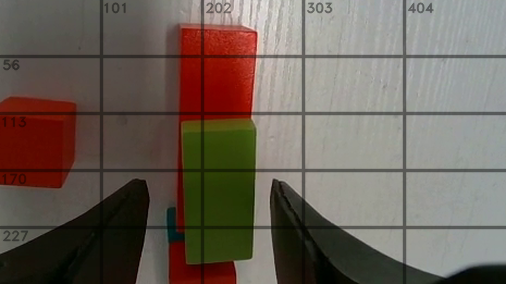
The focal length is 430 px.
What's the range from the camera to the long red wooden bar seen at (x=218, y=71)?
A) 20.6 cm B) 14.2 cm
B
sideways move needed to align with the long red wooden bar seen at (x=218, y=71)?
Right 0.3 cm.
